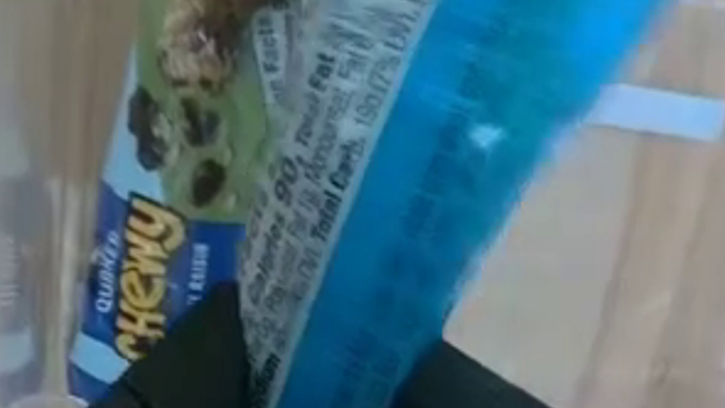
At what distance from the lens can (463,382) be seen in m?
0.079

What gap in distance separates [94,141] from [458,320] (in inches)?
3.74

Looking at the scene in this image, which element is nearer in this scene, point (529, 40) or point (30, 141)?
point (529, 40)

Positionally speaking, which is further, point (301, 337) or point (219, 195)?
point (219, 195)

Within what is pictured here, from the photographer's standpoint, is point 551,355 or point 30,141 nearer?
point 30,141

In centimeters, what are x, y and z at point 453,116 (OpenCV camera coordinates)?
(0.8, -0.8, 7.3)

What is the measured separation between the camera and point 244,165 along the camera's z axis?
0.138 m

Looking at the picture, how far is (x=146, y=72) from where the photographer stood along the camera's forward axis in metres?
0.138

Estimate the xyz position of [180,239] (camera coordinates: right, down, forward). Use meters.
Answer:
(-0.033, 0.007, 0.142)

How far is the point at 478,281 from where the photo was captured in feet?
0.639

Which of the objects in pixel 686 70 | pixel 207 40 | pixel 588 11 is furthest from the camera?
pixel 686 70

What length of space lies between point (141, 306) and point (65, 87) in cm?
4.6

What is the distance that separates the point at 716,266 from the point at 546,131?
15.6 cm

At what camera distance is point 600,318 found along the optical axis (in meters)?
0.208

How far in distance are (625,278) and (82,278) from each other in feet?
0.421

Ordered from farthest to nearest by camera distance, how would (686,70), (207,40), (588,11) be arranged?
(686,70) → (207,40) → (588,11)

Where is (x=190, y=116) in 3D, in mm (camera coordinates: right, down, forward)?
(-30, -15, 137)

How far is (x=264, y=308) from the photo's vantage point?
8.2 centimetres

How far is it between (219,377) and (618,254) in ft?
0.482

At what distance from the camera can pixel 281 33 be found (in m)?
0.133

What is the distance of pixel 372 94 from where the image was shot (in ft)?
0.242

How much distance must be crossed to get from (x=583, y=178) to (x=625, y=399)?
0.203 ft

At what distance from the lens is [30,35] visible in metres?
0.146
